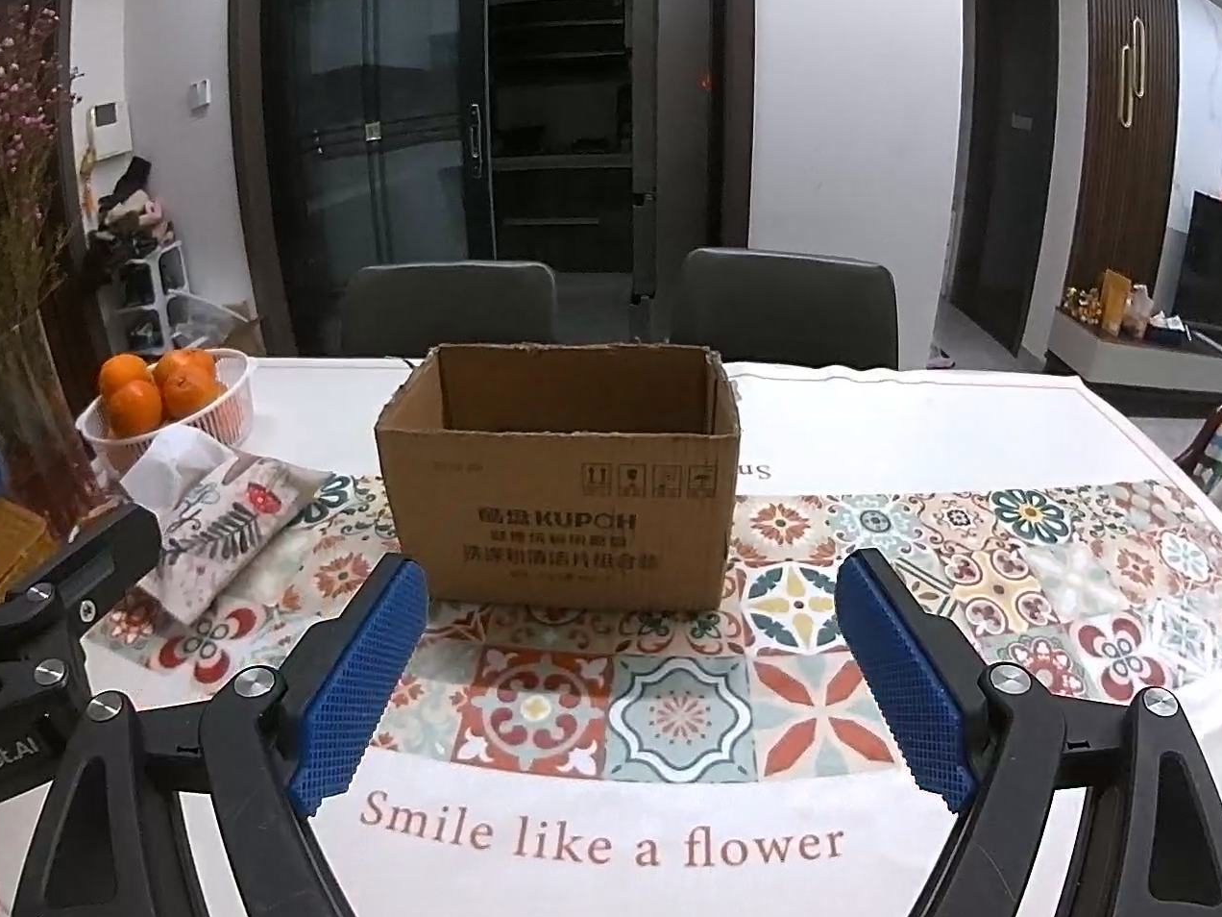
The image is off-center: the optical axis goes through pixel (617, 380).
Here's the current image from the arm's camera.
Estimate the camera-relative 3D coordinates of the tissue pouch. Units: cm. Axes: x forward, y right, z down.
(41.2, -34.0, 10.2)

